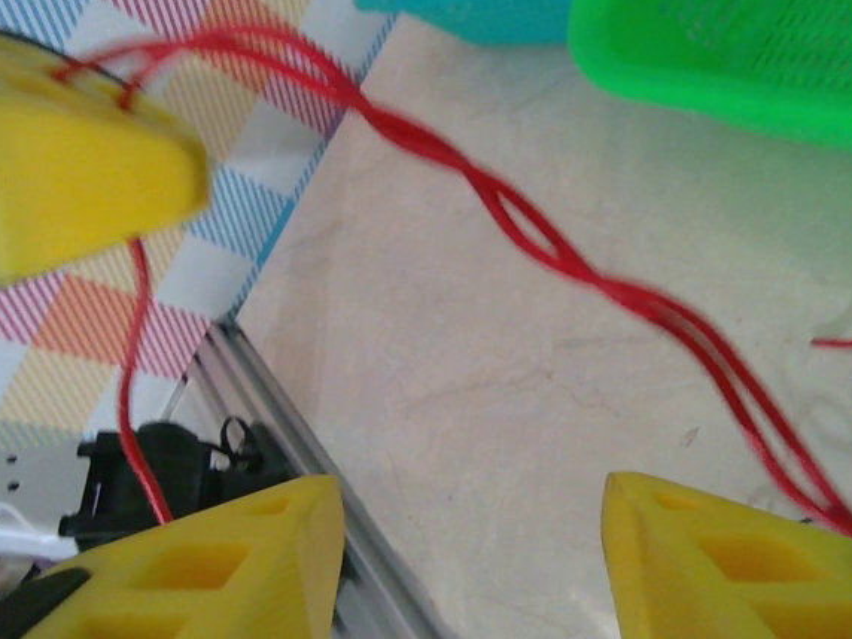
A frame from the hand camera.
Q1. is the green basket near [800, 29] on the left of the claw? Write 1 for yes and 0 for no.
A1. 0

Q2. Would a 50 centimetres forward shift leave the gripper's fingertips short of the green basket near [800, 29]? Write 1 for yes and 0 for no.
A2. 0

